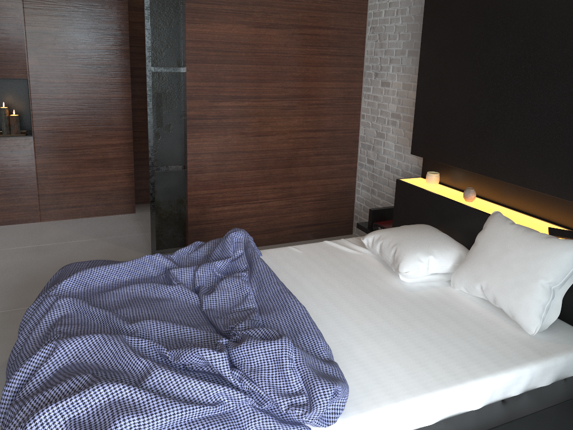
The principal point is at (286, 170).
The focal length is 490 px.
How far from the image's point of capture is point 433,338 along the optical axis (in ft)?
6.76

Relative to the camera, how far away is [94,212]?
473 cm

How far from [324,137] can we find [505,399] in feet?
8.63

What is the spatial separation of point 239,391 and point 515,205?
1.94m

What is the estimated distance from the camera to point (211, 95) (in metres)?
3.70

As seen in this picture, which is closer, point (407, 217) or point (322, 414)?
point (322, 414)

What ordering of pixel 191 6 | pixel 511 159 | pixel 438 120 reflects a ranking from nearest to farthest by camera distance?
pixel 511 159 → pixel 438 120 → pixel 191 6

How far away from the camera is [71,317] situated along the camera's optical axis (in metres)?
1.92

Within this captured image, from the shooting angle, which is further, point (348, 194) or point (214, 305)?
point (348, 194)

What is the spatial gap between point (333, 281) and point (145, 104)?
126 inches

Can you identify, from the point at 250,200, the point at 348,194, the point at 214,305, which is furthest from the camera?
the point at 348,194

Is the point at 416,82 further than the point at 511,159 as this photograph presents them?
Yes

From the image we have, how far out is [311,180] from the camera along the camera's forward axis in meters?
4.21

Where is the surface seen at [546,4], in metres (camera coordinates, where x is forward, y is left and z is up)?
(2.39, -1.26, 0.80)

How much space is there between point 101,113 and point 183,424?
371 centimetres

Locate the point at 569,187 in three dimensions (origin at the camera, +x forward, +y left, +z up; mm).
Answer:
(2342, -1343, -80)

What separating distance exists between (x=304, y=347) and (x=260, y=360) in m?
0.24

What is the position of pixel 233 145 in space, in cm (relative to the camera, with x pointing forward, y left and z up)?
(386, 41, 20)

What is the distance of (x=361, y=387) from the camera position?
1.74 metres

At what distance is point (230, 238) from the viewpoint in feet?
8.03

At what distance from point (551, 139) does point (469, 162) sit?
1.82ft

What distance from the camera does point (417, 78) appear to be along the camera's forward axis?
11.7 feet

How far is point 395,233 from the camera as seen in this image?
2.79 metres
